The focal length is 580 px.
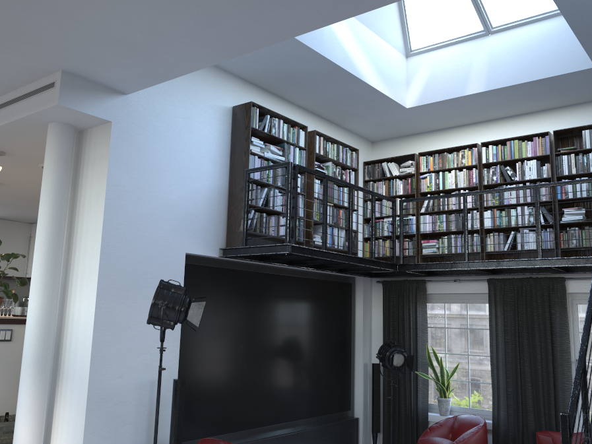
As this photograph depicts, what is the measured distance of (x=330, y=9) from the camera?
12.7 ft

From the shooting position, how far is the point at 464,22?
7.00 metres

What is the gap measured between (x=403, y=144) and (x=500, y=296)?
2.65m

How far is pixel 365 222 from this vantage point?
8.65m

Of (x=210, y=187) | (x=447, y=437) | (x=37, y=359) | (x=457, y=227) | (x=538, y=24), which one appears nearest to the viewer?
(x=37, y=359)

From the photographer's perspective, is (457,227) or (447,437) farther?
(457,227)

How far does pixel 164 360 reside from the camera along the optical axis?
558cm

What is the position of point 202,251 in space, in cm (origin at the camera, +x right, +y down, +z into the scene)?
(-97, 31, 608)

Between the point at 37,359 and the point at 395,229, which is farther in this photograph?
the point at 395,229

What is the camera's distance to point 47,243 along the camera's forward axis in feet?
17.1

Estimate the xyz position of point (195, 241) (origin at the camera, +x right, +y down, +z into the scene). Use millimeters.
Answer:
(-1036, 202, 6006)

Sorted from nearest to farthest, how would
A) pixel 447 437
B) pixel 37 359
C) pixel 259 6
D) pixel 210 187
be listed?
pixel 259 6
pixel 37 359
pixel 210 187
pixel 447 437

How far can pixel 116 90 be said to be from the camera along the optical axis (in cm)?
538

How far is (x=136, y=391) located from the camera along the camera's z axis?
5320mm

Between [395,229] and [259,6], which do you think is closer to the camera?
[259,6]

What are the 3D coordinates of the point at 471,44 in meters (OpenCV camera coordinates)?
(2.15, -2.18, 7.12)

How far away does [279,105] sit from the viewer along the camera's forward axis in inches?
287

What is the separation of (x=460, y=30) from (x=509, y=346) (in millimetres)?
3925

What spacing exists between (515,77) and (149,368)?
509cm

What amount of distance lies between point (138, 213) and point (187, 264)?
33.8 inches

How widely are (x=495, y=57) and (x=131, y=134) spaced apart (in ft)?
14.2

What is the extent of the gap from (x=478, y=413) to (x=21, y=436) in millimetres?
5401

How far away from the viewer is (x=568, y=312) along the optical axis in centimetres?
711
